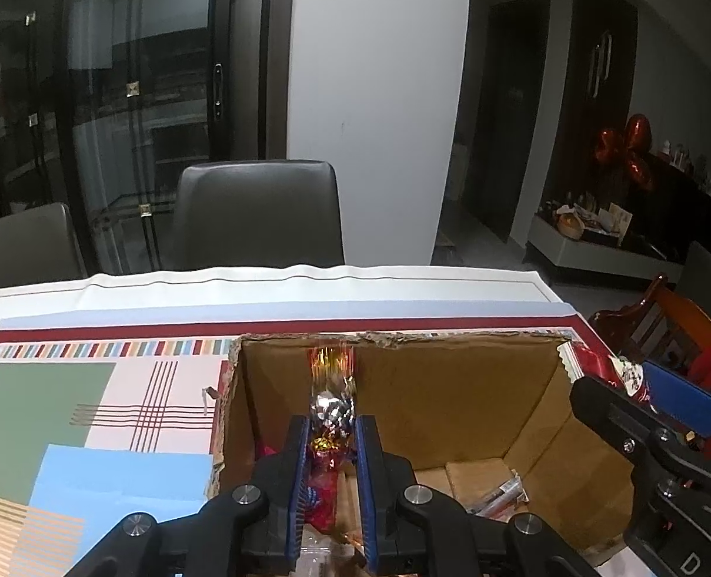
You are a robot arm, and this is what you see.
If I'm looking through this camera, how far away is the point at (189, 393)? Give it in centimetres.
32.7 centimetres

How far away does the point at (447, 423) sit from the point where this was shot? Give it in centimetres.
24.6 centimetres

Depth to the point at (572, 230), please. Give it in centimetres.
190.5 centimetres

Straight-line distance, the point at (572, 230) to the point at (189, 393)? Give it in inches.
87.5 inches

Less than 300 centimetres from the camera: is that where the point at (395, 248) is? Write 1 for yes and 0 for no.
1

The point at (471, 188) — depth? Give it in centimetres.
324.1 centimetres

